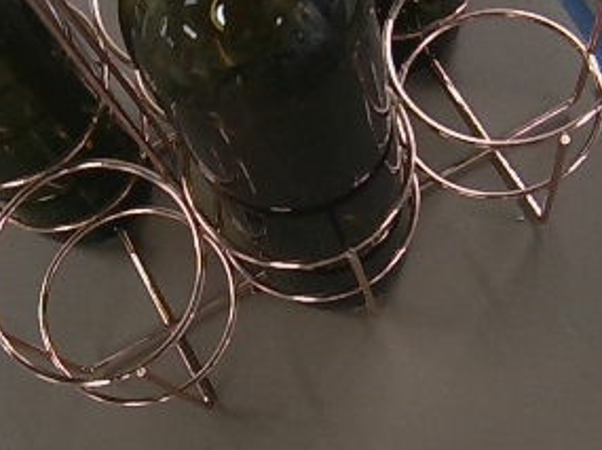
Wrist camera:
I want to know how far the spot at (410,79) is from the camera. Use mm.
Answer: It's roughly 488mm from the lens.
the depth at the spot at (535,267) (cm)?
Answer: Roughly 45.3cm from the viewpoint.
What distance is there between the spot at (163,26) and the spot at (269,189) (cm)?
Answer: roughly 8.0cm
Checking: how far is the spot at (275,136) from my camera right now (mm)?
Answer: Approximately 297mm.
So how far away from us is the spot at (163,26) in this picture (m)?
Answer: 0.267m.
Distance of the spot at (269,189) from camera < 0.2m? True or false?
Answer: false
